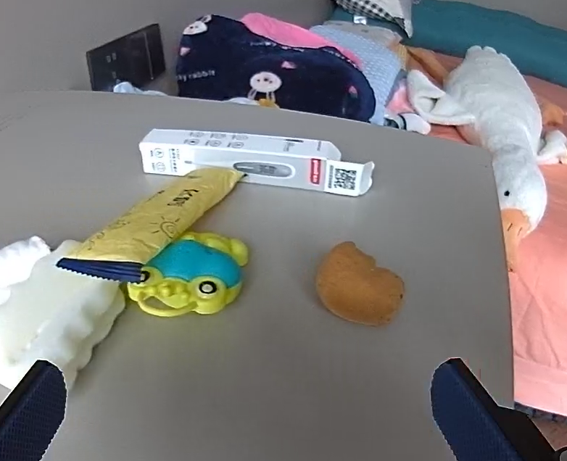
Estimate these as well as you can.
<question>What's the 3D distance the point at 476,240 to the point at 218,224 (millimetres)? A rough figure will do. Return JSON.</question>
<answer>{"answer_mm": 172}</answer>
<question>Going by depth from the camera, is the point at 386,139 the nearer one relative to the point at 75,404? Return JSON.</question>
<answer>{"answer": false}</answer>
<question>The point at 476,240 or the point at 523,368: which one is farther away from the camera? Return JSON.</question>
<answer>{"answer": "point at 523,368"}</answer>
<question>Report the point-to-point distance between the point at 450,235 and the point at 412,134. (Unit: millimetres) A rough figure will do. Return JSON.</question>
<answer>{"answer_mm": 151}</answer>
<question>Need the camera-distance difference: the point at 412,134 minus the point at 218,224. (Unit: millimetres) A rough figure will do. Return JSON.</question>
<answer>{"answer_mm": 118}</answer>
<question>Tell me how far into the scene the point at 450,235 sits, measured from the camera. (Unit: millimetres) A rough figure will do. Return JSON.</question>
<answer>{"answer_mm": 286}</answer>
